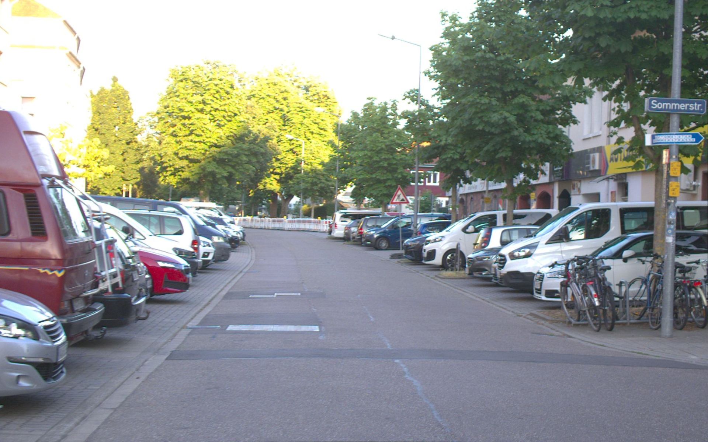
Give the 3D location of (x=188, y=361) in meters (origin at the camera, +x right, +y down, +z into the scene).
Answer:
(-1.79, 1.59, 13.94)

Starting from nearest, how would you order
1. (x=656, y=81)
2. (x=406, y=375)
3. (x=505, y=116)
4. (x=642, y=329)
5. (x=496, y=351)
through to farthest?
(x=406, y=375) < (x=496, y=351) < (x=642, y=329) < (x=656, y=81) < (x=505, y=116)

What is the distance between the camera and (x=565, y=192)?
5259 cm

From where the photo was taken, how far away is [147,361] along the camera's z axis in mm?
13692

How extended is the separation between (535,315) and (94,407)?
13319 millimetres

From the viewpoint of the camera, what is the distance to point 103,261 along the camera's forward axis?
1185 cm

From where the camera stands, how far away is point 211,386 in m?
11.8

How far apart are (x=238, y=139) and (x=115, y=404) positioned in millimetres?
57860

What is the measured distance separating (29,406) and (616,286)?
10579 mm

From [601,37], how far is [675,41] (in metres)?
2.27

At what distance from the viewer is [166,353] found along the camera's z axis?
14598 millimetres

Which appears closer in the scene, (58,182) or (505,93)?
(58,182)

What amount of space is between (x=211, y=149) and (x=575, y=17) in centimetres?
4844

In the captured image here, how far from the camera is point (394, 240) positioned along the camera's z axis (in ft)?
206

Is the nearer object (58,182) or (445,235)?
(58,182)

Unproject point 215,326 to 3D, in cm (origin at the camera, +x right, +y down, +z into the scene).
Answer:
(-199, 160, 1844)

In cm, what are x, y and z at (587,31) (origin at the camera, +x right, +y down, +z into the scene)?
(397, -310, 2125)

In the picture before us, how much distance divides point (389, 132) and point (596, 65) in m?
51.3

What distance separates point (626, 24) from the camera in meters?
19.2

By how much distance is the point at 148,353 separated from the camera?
47.5 ft

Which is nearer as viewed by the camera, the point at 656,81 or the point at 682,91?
the point at 682,91

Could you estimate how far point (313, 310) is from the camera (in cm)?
2186

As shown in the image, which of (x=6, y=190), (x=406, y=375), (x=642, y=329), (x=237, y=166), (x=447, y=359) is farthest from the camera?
(x=237, y=166)
